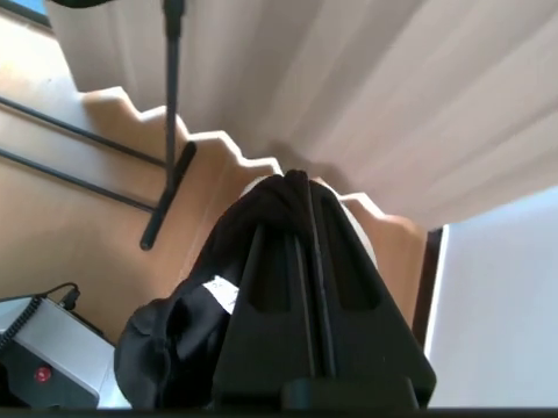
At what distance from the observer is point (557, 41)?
653 millimetres

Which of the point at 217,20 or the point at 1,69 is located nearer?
the point at 217,20

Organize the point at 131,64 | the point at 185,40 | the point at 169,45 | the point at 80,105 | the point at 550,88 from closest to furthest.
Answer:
1. the point at 169,45
2. the point at 550,88
3. the point at 185,40
4. the point at 131,64
5. the point at 80,105

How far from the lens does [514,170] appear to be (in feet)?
3.317

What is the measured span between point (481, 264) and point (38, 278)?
1367 mm

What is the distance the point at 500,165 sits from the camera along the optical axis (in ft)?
3.311

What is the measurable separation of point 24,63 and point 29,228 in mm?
600

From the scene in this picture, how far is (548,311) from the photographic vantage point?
0.928 metres

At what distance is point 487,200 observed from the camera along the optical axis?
3.870ft

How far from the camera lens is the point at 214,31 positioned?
89.9cm

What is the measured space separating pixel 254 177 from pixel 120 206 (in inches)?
18.77

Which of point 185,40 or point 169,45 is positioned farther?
point 185,40

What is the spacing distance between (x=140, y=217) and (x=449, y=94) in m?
0.974

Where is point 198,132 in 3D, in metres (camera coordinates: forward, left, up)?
(1.388, 0.299, 0.281)

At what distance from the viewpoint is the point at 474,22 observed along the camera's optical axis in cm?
66.7

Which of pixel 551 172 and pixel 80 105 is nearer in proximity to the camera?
pixel 551 172

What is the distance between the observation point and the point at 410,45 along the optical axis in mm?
744

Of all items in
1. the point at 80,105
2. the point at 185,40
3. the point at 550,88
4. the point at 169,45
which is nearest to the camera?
the point at 169,45

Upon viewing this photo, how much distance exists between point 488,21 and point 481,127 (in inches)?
11.89

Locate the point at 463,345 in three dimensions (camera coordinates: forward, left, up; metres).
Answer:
(1.147, -0.561, -0.417)

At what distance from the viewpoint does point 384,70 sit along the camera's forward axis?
819 millimetres

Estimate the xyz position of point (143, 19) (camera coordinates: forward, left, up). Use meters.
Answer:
(0.932, 0.340, 0.477)

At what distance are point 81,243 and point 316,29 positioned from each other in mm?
931
